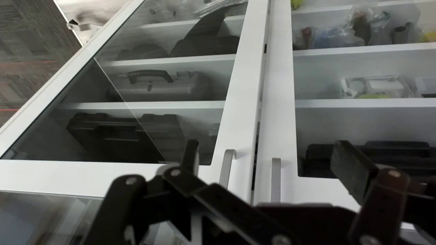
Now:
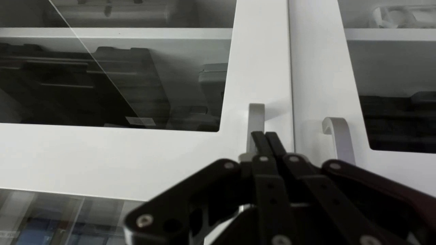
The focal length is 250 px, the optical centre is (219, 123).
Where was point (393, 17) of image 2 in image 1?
[354, 85]
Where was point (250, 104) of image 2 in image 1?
[226, 150]
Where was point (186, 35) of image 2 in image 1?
[200, 106]
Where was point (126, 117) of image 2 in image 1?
[158, 161]
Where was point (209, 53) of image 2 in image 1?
[216, 116]
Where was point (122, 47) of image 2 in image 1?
[158, 114]
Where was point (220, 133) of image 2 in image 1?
[211, 166]
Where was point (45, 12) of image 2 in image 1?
[108, 90]
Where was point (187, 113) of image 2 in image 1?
[203, 158]
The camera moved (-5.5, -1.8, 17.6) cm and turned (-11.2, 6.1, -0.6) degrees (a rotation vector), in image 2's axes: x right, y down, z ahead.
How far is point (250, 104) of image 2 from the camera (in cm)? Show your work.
Match in image 1: (226, 150)
Lens distortion: small
Without the rotation = (226, 150) rotated by (11.2, -6.1, 0.6) degrees = (199, 101)
Shift in x = 199 − 250 = -51 px
Pixels from centre = 199 − 219 = -20 px
Depth = (focal length × move right − pixels from centre × move ahead) / shift = (250 × (-5.5) − (-20) × 17.6) / (-51) = (-1375 − (-352)) / (-51) = -1023 / (-51) = 20.1 cm
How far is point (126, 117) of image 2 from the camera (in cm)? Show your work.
Match in image 1: (158, 161)
Lens distortion: small
Without the rotation = (158, 161) rotated by (11.2, -6.1, 0.6) degrees = (130, 111)
Shift in y = 111 − 117 = -6 px, too small to triangulate
Estimated depth ≈ 53.4 cm
